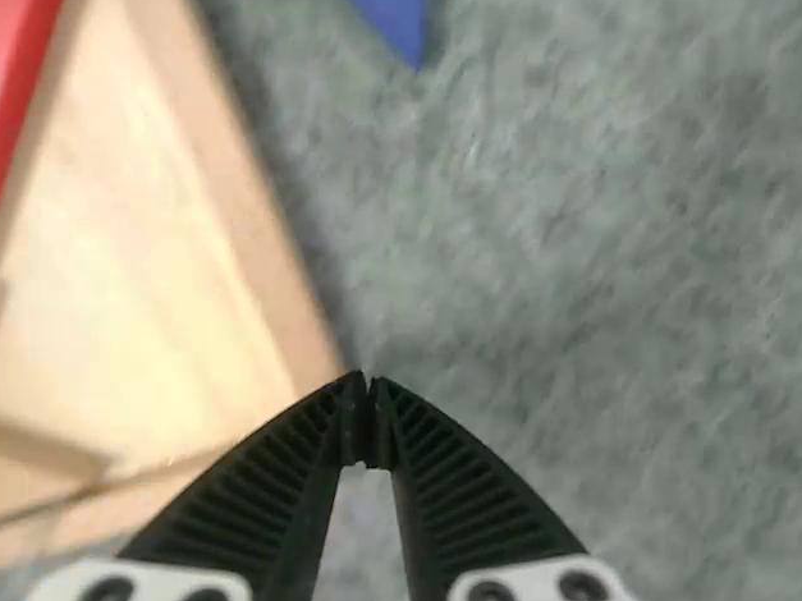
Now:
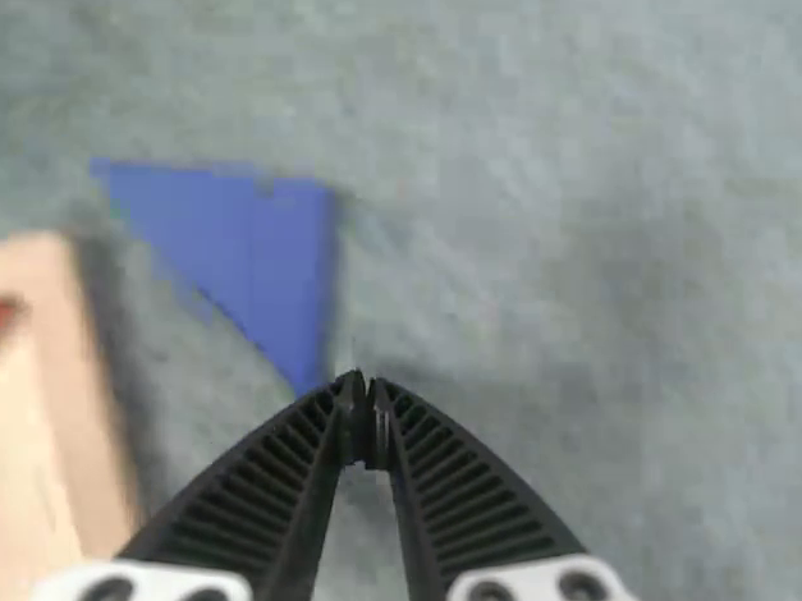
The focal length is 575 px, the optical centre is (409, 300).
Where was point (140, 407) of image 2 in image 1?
[254, 98]
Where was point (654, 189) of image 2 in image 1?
out of view
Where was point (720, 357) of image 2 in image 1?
out of view
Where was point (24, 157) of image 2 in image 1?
out of view
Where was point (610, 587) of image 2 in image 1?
on the gripper
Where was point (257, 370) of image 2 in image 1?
[381, 62]
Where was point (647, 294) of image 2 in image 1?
out of view
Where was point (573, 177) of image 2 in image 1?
out of view
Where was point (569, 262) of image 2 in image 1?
out of view
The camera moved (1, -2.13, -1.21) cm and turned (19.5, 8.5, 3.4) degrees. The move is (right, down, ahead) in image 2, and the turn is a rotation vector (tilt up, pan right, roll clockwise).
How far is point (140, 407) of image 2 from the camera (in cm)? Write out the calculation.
In image 1: (254, 98)
Lens distortion: small
Corrected for the turn = (254, 98) rotated by (-19.5, -8.5, -3.4) degrees = (163, 309)
Parallax in y = 309 - 407 = -98 px
Pixels from centre = 309 - 300 = 9 px
Depth = (focal length * move down - pixels from centre * move ahead) / parallax = (575 * (-2.13) - 9 * (-1.21)) / (-98) = (-1224.75 - (-10.89)) / (-98) = -1213.86 / (-98) = 12.4 cm
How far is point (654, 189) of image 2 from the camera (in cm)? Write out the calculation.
In image 1: out of view, so can't triangulate
Depth by eye: about 15.5 cm
